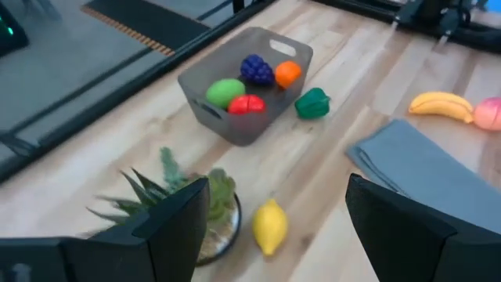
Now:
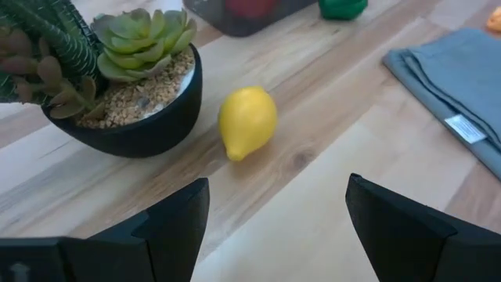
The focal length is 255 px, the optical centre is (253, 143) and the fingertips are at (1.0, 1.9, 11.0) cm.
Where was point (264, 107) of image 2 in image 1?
[279, 218]
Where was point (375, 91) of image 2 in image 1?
[344, 178]
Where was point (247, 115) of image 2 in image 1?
[269, 226]
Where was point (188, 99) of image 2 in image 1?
[237, 229]
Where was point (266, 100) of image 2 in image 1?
[278, 211]
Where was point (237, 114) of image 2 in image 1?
[263, 226]
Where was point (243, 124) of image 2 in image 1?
[268, 233]
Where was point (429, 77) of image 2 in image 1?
[375, 166]
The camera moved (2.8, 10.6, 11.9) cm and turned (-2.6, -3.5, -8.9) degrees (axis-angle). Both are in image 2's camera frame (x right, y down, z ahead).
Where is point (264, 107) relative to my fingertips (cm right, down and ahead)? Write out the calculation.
In image 1: (279, 218)
Lens distortion: small
With the camera's turn undone = (279, 218) rotated by (2.6, 3.5, 8.9) degrees = (283, 210)
Disparity in y = 210 - 107 = 103 px
Pixels from centre = 210 - 143 = 67 px
Depth = (focal length × move down - pixels from centre × move ahead) / disparity = (255 × 10.6 - 67 × 11.9) / 103 = (2703 - 797.3) / 103 = 1905.7 / 103 = 18.5 cm
Right of the camera = (x - centre x) × depth / focal length = (264 - 253) × 18.5 / 255 = 0.8 cm
Down from the camera = (y - centre y) × depth / focal length = (107 - 143) × 18.5 / 255 = -2.6 cm
Offset = (right, down, depth) - fingertips = (0.8, -2.6, 18.5) - (1.0, 1.9, 11.0) = (-0.2, -4.5, 7.5) cm
Between the fingers? no
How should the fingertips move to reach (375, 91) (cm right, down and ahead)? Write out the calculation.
In image 1: (344, 178)
Lens distortion: small
With the camera's turn undone = (344, 178) rotated by (2.6, 3.5, 8.9) degrees = (355, 182)
Disparity in y = 182 - 91 = 91 px
Pixels from centre = 182 - 143 = 39 px
Depth = (focal length × move down - pixels from centre × move ahead) / disparity = (255 × 10.6 - 39 × 11.9) / 91 = (2703 - 464.1) / 91 = 2238.9 / 91 = 24.6 cm
Right of the camera ≈ 11.9 cm
Down from the camera ≈ -5.1 cm
Offset = (right, down, depth) - fingertips = (11.9, -5.1, 24.6) - (1.0, 1.9, 11.0) = (10.9, -7.0, 13.6) cm
Between the fingers? no
